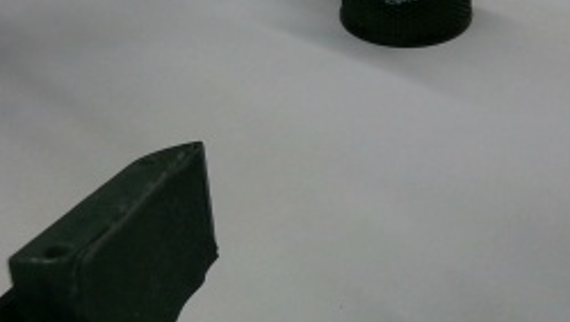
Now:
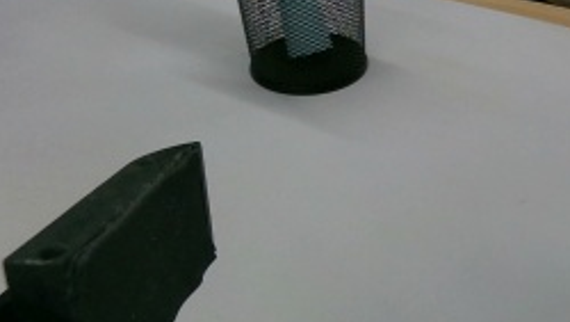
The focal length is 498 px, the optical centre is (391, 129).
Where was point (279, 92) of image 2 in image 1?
[376, 44]
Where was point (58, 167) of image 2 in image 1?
[143, 121]
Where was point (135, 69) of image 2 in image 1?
[214, 15]
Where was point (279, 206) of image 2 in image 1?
[388, 175]
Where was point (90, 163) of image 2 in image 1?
[176, 117]
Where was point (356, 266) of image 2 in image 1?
[486, 250]
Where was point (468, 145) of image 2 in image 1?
out of view
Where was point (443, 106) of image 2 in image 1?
[560, 65]
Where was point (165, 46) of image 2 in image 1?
out of view
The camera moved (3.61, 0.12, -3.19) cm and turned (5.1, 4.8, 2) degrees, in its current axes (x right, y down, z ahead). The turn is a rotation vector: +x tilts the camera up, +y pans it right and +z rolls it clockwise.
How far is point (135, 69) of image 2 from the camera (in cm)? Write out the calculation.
Same point in image 1: (214, 15)
Lens distortion: small
With the camera's turn undone = (214, 15) rotated by (-5.1, -4.8, -2) degrees = (166, 65)
Disparity in x = 166 - 135 = 31 px
Pixels from centre = 166 - 391 = -225 px
Depth = (focal length * move right - pixels from centre * move ahead) / disparity = (498 * 3.61 - (-225) * (-3.19)) / 31 = (1797.78 - 717.75) / 31 = 1080.03 / 31 = 34.8 cm
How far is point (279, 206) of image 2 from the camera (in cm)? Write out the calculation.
Same point in image 1: (388, 175)
Lens distortion: small
With the camera's turn undone = (388, 175) rotated by (-5.1, -4.8, -2) degrees = (348, 221)
Disparity in x = 348 - 279 = 69 px
Pixels from centre = 348 - 391 = -43 px
Depth = (focal length * move right - pixels from centre * move ahead) / disparity = (498 * 3.61 - (-43) * (-3.19)) / 69 = (1797.78 - 137.17) / 69 = 1660.61 / 69 = 24.1 cm
